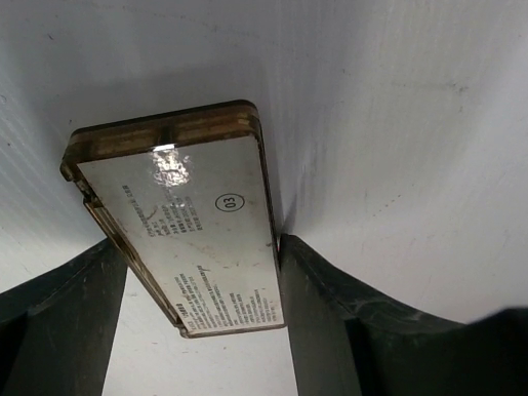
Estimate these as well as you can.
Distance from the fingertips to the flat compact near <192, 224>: 2.9 centimetres.
